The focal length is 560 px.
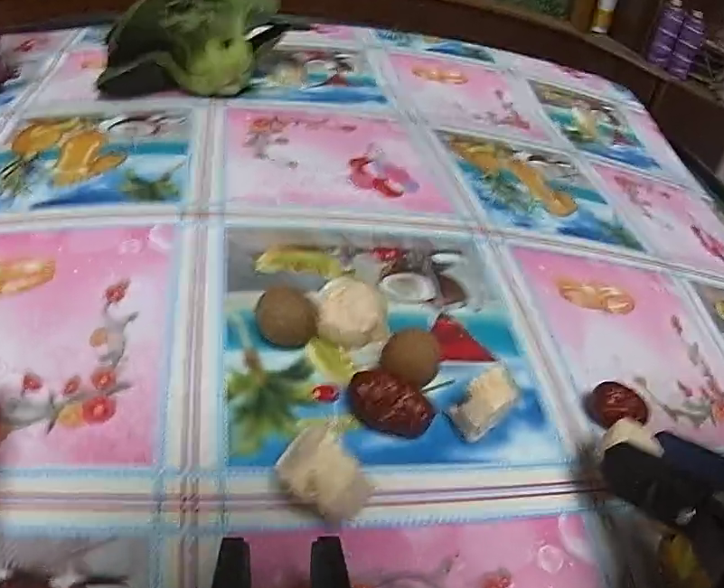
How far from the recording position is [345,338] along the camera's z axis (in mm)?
205

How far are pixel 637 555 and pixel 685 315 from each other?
0.589 ft

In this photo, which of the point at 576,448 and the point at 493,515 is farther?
the point at 576,448

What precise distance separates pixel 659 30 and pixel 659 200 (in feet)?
4.050

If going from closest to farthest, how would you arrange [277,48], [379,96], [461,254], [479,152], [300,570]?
[300,570] < [461,254] < [479,152] < [379,96] < [277,48]

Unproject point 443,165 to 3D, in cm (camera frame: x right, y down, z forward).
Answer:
(5.3, -8.4, 35.1)

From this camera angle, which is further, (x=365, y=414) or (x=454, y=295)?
(x=454, y=295)

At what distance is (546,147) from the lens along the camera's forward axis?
43.3 centimetres

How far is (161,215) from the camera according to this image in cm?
25.3

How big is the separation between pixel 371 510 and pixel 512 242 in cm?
18.3

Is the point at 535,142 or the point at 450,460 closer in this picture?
the point at 450,460

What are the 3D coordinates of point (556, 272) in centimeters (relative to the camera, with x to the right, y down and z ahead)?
(10.3, -1.5, 28.5)

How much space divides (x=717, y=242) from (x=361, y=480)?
41.1cm

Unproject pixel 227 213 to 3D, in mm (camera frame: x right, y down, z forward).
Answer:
(-64, -40, 263)

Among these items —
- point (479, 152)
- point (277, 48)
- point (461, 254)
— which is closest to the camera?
point (461, 254)

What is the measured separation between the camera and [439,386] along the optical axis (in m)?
0.207

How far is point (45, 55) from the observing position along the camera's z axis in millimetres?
431

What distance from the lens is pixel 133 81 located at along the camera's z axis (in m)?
0.351

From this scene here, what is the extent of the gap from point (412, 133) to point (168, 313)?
0.794 feet

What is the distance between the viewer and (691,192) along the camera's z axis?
1.554 feet

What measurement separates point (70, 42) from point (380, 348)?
0.467 m

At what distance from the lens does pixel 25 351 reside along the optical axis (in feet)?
0.584

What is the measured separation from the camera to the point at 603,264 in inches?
12.16
